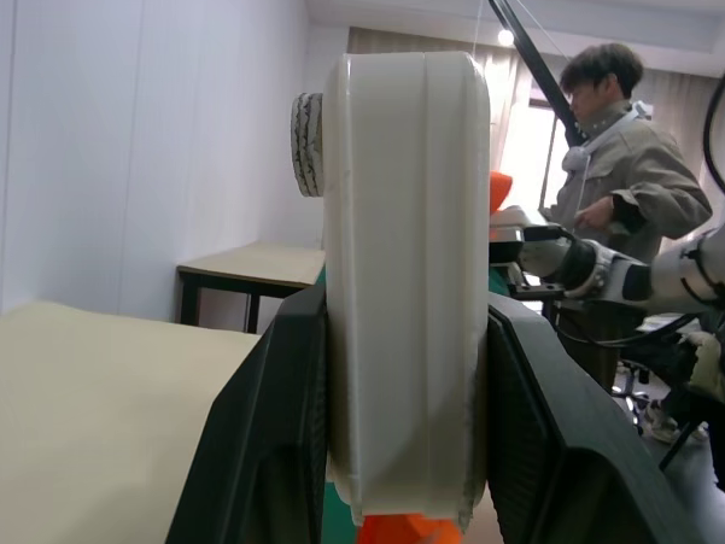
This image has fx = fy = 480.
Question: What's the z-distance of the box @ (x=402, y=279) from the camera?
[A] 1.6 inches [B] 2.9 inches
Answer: B

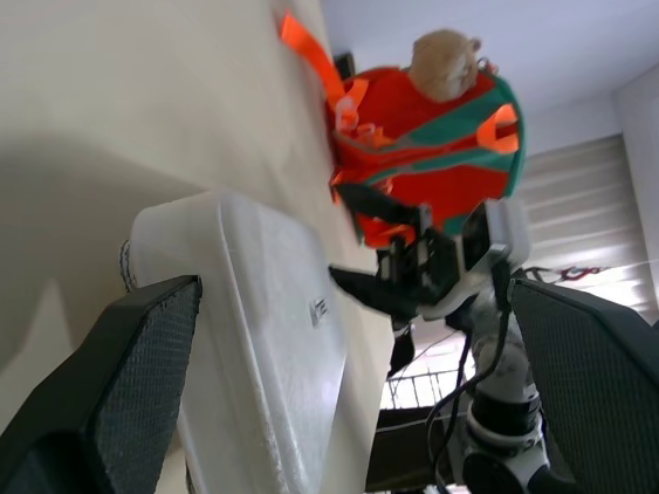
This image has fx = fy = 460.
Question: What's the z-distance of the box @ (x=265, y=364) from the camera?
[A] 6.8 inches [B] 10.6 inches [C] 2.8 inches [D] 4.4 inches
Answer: D

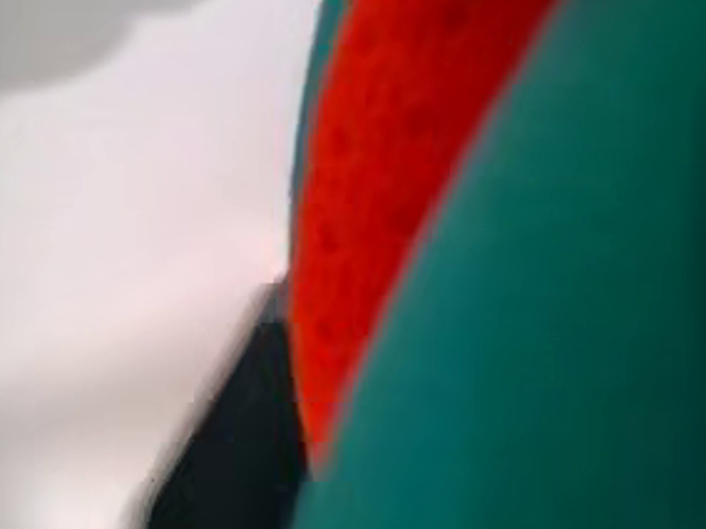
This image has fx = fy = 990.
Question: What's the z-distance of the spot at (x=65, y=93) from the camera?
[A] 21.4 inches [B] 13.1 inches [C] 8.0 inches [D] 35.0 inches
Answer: B

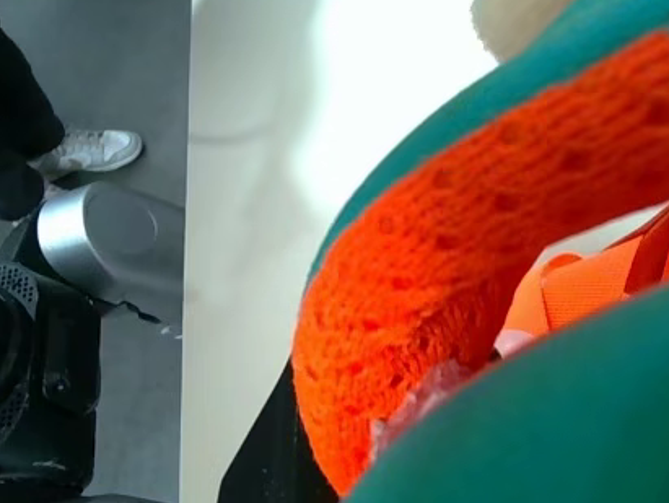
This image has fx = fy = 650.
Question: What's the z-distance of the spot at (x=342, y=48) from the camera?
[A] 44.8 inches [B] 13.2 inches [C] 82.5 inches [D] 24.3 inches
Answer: B

